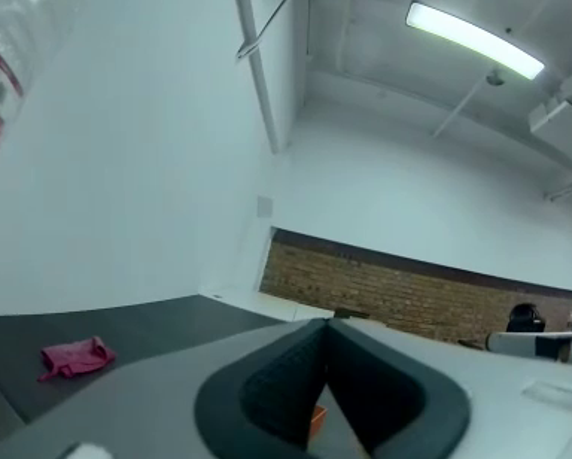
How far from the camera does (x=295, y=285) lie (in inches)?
83.04

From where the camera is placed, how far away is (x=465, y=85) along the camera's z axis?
4.867 feet

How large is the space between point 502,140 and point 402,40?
5.448 ft

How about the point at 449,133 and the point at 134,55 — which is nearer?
the point at 134,55

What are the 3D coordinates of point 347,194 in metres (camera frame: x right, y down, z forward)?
(0.589, -0.336, 2.096)

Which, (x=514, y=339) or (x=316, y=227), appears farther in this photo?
(x=316, y=227)

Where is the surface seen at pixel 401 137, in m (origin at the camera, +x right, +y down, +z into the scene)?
(1.248, -1.007, 2.149)

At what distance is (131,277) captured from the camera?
761 mm

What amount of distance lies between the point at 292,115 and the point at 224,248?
1.439 metres

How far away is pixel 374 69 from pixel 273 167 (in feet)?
4.610

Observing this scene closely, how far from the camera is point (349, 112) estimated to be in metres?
2.259

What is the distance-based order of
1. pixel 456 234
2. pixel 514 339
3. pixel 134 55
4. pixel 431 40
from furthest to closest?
pixel 456 234, pixel 431 40, pixel 134 55, pixel 514 339

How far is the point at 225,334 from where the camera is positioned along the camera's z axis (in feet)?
2.633

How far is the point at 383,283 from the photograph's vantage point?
2027 mm

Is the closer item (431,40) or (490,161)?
(431,40)

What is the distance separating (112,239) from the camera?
25.17 inches

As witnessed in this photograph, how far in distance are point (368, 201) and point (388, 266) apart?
66.0 centimetres

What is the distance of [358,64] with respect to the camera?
1793 millimetres

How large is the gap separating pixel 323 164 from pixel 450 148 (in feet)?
5.014

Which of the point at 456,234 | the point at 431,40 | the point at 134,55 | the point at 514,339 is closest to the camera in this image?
the point at 514,339

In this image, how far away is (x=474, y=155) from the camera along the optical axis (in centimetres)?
203.0

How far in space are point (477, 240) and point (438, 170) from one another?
874mm

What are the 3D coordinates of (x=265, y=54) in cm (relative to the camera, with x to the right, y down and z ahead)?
(-14.7, -99.4, 109.5)
